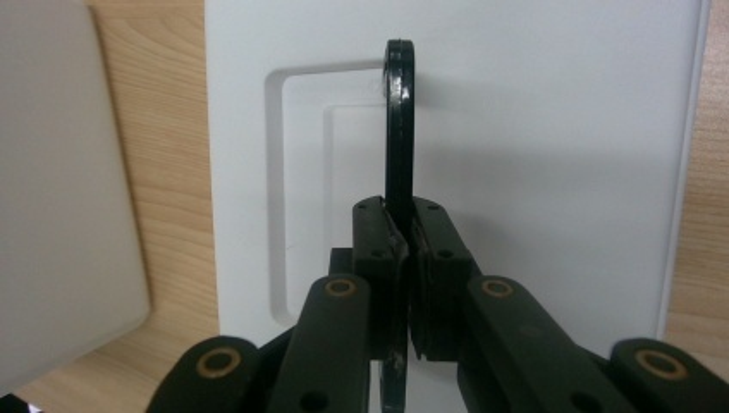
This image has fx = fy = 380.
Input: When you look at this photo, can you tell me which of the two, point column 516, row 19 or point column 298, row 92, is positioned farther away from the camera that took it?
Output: point column 298, row 92
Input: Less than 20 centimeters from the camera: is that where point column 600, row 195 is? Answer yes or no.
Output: yes
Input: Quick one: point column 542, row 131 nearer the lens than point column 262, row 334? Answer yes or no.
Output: yes
